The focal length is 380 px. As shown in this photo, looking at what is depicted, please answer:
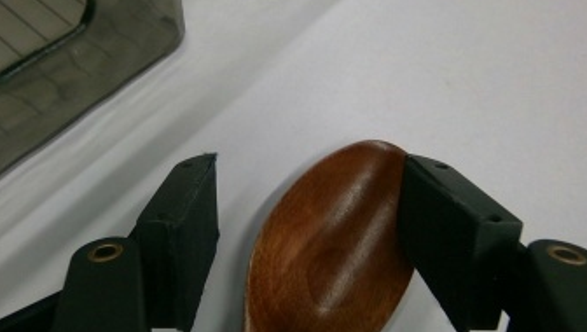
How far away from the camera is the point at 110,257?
6.2 cm

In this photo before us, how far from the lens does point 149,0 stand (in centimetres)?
11.5

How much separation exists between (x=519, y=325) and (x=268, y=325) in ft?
0.18

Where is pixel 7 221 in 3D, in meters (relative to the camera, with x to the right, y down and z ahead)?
(-0.085, 0.016, 0.107)

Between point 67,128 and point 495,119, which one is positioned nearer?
point 67,128

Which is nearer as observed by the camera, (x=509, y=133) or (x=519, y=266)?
(x=519, y=266)

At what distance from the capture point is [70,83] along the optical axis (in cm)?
11.0

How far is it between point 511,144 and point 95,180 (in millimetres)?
147

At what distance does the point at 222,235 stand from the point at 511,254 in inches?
2.98

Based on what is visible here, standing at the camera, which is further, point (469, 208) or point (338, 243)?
point (338, 243)

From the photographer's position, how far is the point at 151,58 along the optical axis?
132 mm

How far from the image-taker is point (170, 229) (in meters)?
0.07

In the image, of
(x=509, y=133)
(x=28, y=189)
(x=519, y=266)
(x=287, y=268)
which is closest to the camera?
(x=519, y=266)

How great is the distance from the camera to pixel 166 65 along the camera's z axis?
13.9cm

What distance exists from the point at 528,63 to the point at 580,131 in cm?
3.5

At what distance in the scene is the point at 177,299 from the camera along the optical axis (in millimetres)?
69

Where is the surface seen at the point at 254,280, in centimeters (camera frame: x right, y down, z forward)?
(-1.0, 2.8, 9.1)

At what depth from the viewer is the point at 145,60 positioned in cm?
13.0

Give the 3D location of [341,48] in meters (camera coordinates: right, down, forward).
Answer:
(0.019, -0.048, 0.154)

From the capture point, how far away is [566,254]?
6.6cm

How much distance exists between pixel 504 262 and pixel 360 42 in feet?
0.36

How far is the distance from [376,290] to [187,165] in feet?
0.17

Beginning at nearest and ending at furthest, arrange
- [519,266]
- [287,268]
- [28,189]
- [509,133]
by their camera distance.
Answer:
[519,266] < [287,268] < [28,189] < [509,133]
